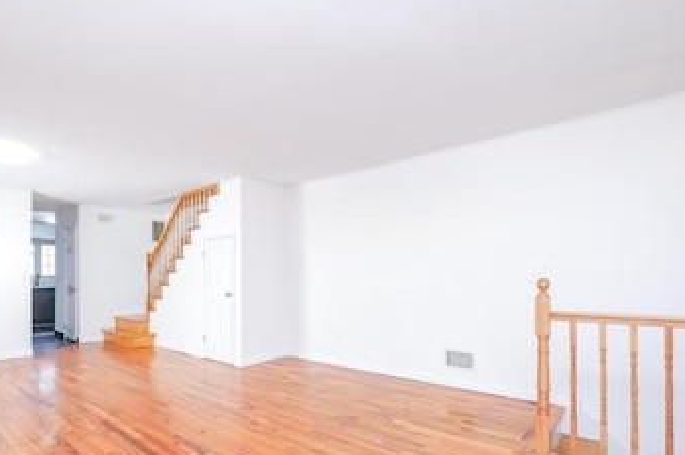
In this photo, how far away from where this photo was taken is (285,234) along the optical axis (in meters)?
6.14

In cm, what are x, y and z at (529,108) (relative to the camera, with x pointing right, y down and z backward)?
(146, -90, -375)

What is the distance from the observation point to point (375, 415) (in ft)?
11.3

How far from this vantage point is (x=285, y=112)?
356 cm

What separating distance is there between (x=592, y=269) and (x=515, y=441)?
5.60 ft

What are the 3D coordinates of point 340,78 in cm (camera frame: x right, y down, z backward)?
(-5, -96, -299)

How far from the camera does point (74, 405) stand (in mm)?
3421

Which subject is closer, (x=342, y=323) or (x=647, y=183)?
(x=647, y=183)

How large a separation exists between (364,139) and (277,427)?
279 cm

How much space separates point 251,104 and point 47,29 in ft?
4.62

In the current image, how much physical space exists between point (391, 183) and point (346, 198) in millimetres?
691

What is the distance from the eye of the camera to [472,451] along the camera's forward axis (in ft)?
9.09

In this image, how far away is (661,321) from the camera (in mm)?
2543

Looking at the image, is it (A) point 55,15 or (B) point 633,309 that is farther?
(B) point 633,309

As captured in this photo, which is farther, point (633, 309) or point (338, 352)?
point (338, 352)

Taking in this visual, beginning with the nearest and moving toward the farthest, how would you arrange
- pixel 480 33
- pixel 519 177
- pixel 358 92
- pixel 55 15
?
pixel 55 15, pixel 480 33, pixel 358 92, pixel 519 177

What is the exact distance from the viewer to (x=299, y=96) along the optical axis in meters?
3.26

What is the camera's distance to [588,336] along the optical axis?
12.4 ft

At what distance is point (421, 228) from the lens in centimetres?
491

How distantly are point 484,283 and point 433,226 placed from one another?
0.84 metres

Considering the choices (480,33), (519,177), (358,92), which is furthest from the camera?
(519,177)

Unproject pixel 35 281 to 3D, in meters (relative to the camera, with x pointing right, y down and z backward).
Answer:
(-7.29, 1.32, -9.05)

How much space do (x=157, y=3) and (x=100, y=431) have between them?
2882 mm
